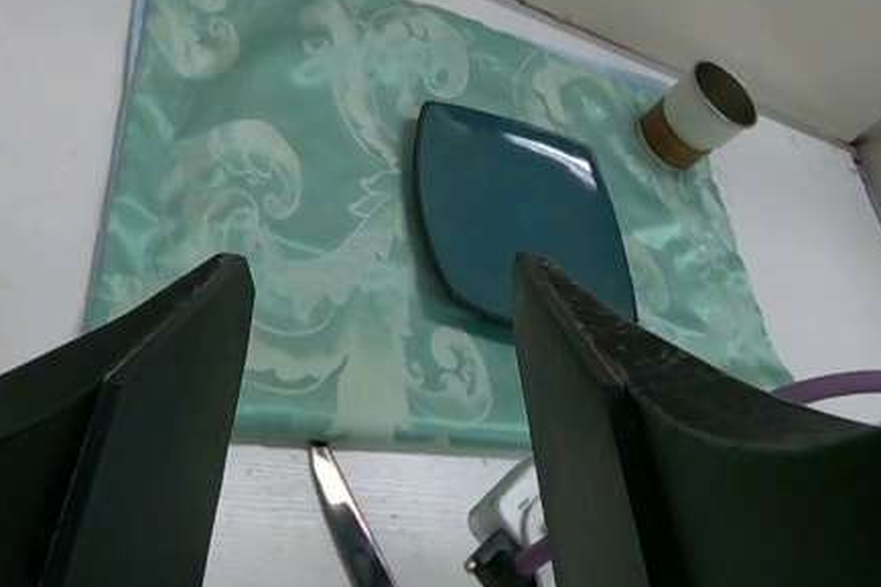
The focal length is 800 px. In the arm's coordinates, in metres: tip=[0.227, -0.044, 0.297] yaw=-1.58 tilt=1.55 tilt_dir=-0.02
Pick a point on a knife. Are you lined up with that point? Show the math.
Knife: pixel (358, 551)
Spot straight below the gripper: (97, 570)
Gap right in the picture ~ 0.130 m
Gap up in the picture ~ 0.021 m
Picture right, in the arm's axes = (cos(yaw), sin(yaw)) = (cos(-1.58), sin(-1.58)) = (-0.009, -1.000)
Picture up, in the arm's axes = (-sin(yaw), cos(yaw)) = (1.000, -0.009)
Move = gap right * picture right + gap up * picture up = 0.130 * (-0.009, -1.000) + 0.021 * (1.000, -0.009) = (0.020, -0.130) m
Goal = tip + move = (0.227, -0.044) + (0.020, -0.130) = (0.247, -0.174) m
Distance to move = sqrt(0.020**2 + (-0.130)**2) = 0.132 m
Lined up (within 0.02 m)? 0.132 >= 0.02, so no
